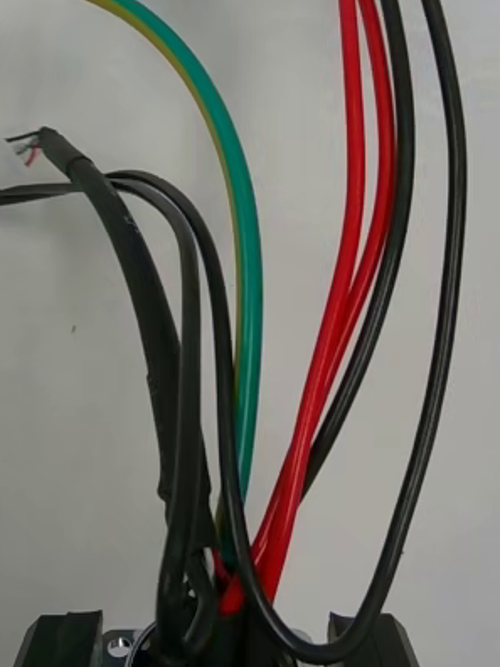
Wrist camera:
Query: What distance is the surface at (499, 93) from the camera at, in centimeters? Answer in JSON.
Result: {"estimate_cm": 16.2}
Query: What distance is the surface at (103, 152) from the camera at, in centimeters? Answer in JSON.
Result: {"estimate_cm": 17.1}
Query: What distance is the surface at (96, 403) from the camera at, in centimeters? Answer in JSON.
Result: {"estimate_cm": 19.4}
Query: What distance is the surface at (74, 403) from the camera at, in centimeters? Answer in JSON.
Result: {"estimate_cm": 19.5}
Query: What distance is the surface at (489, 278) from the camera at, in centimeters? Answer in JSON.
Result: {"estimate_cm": 17.7}
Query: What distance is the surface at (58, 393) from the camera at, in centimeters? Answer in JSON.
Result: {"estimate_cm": 19.4}
